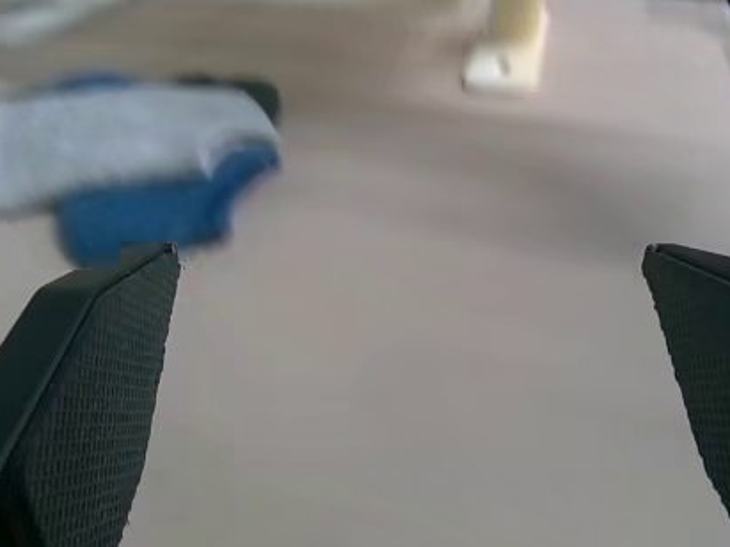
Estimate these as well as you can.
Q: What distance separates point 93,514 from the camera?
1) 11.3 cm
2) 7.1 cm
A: 2
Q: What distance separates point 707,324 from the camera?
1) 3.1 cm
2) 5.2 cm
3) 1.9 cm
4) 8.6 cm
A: 4
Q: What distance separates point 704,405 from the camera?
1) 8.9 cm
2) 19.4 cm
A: 1
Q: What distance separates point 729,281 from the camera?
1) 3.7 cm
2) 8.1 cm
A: 2
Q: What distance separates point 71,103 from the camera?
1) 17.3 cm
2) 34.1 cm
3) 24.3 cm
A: 2
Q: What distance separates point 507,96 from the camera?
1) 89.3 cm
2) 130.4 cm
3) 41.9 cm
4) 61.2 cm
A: 3
